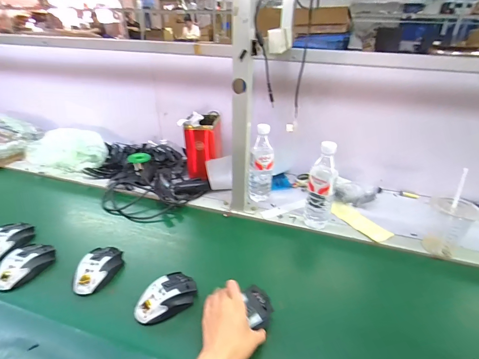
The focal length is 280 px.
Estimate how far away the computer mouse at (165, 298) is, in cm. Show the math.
Endpoints: (134, 317), (195, 281)
Real span ≈ 13.4 cm
Span in the image = sqrt((195 - 134)^2 + (317 - 281)^2) = 71 px
Distance = focal length * real span / span in the image = 280 * 13.4 / 71 = 52.8 cm
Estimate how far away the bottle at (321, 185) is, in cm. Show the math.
Endpoints: (330, 141), (312, 228)
Real span ≈ 22.3 cm
Span in the image = sqrt((330 - 312)^2 + (228 - 141)^2) = 89 px
Distance = focal length * real span / span in the image = 280 * 22.3 / 89 = 70.2 cm
